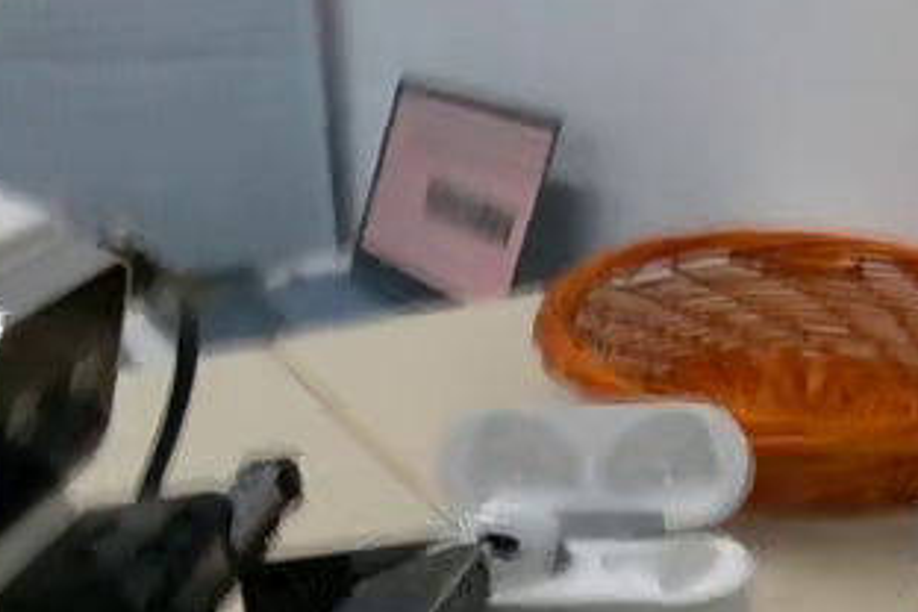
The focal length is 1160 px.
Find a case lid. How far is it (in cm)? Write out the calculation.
Pixel: (631, 469)
Edge pixels: (442, 477), (751, 463)
Size in pixels = √((751 - 442)² + (477 - 463)²) = 309 px
True size ≈ 5.3 cm
Distance = focal length · true size / size in pixels = 1160 · 5.3 / 309 = 19.9 cm
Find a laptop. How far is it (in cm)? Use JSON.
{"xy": [460, 169], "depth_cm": 115.7}
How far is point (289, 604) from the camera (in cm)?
21.5
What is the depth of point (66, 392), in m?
0.185
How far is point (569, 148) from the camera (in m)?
1.078
